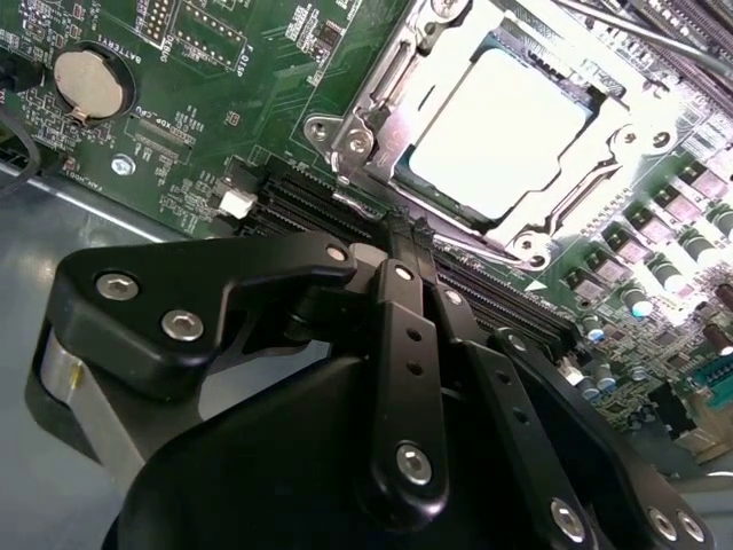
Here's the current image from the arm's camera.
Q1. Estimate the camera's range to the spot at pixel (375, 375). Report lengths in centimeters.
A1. Roughly 7.9cm.

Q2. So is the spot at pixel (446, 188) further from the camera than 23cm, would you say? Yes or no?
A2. no

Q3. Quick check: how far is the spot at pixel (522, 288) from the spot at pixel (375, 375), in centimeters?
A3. It comes to 12.0cm.

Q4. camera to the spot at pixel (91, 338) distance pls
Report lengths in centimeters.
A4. It's about 6.8cm away.

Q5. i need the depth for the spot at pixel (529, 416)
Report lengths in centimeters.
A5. Maybe 8.4cm.

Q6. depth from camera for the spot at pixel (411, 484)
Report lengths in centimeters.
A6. Looks like 6.0cm.

